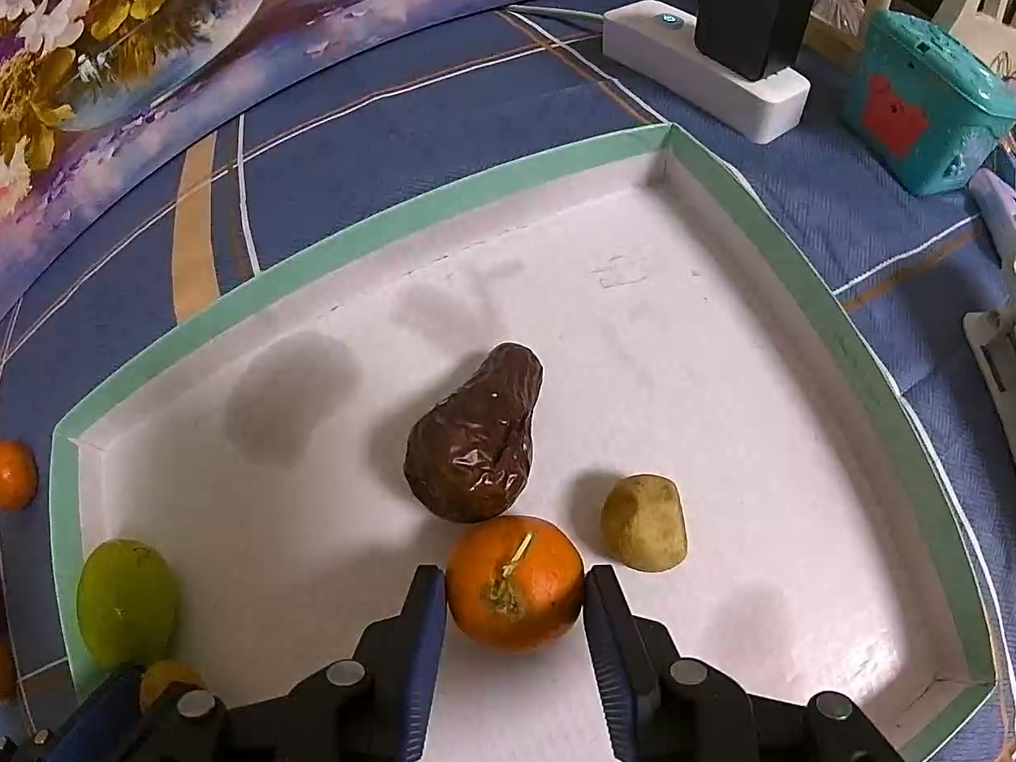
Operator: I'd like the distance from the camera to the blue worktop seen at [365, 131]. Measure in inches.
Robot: 8.2 inches
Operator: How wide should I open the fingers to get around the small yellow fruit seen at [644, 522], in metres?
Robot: 0.023 metres
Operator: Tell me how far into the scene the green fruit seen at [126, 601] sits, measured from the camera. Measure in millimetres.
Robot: 121 millimetres
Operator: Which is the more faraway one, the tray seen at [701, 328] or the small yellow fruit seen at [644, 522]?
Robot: the tray
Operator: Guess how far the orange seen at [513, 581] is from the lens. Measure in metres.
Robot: 0.110 metres
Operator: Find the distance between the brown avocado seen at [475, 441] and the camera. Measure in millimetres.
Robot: 121 millimetres
